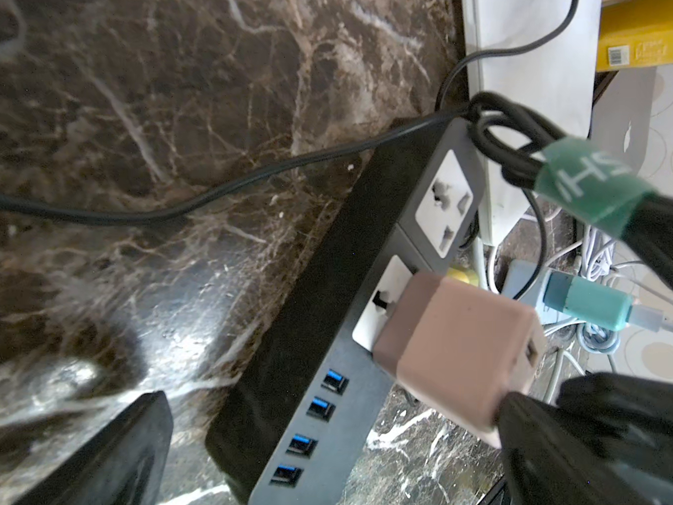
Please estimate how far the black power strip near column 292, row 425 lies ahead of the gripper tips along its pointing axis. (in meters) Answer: 0.006 metres
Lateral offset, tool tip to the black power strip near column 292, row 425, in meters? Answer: left 0.012 metres
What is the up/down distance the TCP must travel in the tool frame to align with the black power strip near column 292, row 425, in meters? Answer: down 0.016 metres
